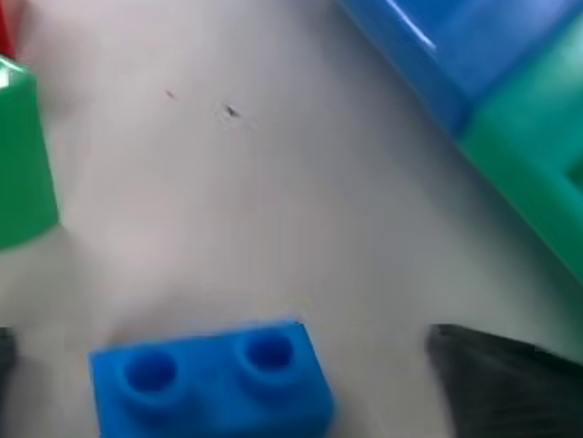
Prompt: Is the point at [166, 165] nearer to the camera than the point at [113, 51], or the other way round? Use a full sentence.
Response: For the point at [113, 51] versus the point at [166, 165], closer to the camera is the point at [166, 165].

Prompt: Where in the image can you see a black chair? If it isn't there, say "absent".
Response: absent

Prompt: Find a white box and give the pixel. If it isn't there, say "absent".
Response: absent

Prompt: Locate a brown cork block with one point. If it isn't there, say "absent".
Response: absent

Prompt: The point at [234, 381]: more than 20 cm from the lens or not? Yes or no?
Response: no

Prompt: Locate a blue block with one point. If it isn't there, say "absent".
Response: [210, 395]

